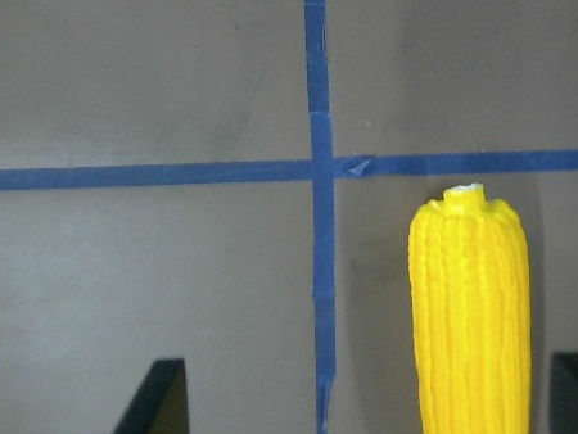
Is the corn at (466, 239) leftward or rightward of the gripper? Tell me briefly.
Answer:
Right.
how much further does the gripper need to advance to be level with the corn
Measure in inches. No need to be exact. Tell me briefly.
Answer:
3 inches or so.
